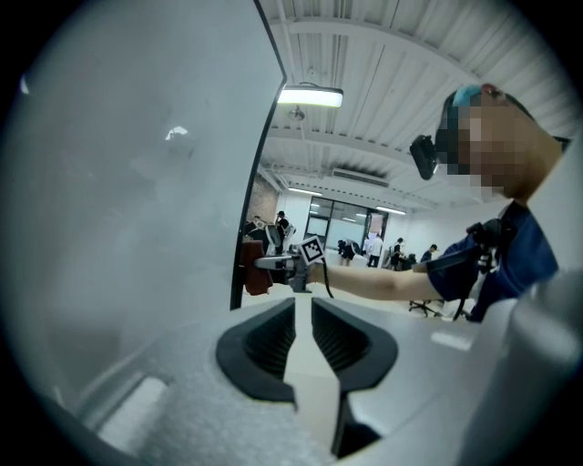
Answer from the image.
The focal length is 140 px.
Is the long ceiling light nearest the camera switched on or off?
The light is switched on.
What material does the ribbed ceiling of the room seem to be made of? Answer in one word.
Metal
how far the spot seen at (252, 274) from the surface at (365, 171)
3.86 m
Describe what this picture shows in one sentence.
A wide-angle view past a black ribbed gripper shows a person in a dark blue shirt and head-mounted gear reaching out beside a large pale panel, with other people in a bright room behind.
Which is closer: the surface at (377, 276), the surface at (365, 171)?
the surface at (377, 276)
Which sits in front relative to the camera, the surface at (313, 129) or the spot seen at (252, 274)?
the spot seen at (252, 274)
